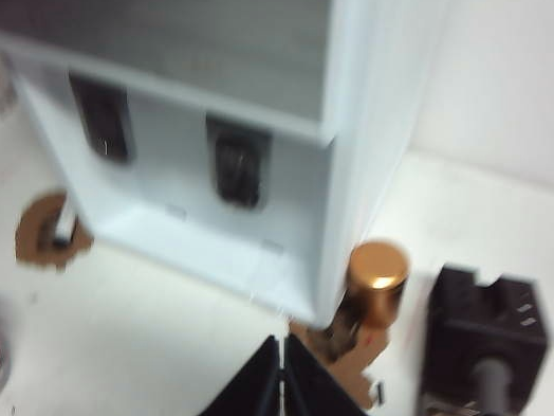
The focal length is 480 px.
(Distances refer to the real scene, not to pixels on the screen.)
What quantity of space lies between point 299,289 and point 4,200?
1.086ft

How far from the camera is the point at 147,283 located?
44.9cm

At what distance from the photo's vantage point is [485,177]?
52.2cm

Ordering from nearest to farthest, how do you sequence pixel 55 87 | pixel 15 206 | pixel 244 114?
pixel 244 114
pixel 55 87
pixel 15 206

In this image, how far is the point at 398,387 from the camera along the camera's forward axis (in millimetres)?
383

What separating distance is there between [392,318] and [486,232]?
0.146 m

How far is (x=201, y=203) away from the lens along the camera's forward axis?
42.9cm

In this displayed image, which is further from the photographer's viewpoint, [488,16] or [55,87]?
[488,16]

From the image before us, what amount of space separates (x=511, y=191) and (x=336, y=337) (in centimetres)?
25.5

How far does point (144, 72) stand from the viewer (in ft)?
0.837

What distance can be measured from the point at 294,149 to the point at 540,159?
0.303 m

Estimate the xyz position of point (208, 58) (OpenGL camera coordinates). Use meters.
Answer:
(-0.033, 0.071, -0.232)

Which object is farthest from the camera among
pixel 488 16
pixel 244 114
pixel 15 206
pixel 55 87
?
pixel 15 206

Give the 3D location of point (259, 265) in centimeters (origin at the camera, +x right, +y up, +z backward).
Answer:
(-1.6, -5.1, -43.1)

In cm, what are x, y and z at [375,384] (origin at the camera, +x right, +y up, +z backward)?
(7.9, -14.1, -38.2)

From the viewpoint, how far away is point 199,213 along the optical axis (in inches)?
17.42

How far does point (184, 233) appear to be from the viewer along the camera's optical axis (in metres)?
0.454

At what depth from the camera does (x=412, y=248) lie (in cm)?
46.4

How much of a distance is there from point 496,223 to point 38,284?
1.466ft

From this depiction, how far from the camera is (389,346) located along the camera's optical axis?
1.323ft

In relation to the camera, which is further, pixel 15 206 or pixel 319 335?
pixel 15 206

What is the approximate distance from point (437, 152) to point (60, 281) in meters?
0.407

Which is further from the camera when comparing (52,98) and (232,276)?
(232,276)
